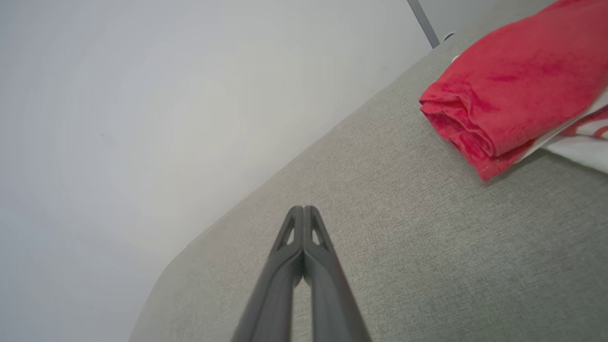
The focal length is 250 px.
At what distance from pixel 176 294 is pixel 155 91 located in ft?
1.427

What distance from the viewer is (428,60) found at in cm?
36.7

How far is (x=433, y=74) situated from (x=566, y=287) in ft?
0.907

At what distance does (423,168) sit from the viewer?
9.21 inches

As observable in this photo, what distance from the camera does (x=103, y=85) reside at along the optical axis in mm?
515

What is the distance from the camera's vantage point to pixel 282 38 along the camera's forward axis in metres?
0.540

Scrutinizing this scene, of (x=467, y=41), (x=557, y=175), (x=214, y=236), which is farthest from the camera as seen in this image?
(x=214, y=236)

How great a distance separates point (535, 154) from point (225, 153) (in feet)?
1.996

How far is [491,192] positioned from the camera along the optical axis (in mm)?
180

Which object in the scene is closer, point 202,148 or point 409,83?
point 409,83

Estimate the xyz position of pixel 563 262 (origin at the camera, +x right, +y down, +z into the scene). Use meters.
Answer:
(0.144, 0.051, 0.132)

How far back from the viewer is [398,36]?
1.774ft

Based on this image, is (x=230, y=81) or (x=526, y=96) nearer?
(x=526, y=96)

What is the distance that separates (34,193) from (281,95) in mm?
685

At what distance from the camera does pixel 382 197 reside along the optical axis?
0.246 m

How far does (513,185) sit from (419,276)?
0.093 meters

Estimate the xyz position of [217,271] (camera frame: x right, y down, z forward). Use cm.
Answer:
(-13.9, 16.1, 39.2)

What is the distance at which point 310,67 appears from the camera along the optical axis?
1.887ft

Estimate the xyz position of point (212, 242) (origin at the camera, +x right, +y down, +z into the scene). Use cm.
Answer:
(-18.4, 14.4, 49.3)

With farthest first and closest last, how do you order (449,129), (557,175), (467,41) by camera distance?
1. (467,41)
2. (449,129)
3. (557,175)

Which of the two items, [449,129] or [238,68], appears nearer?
[449,129]

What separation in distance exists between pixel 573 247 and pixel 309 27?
550mm

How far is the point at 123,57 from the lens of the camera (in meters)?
0.500
